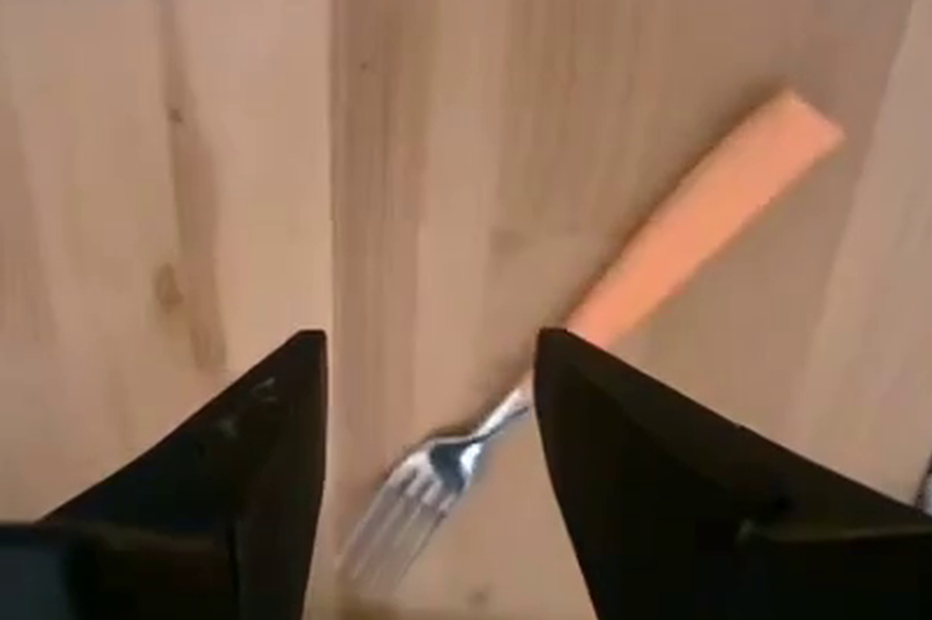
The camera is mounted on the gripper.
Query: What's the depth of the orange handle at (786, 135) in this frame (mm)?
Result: around 201 millimeters
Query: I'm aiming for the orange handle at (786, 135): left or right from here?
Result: right
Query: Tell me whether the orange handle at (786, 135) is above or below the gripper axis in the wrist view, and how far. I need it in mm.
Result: up: 12 millimeters
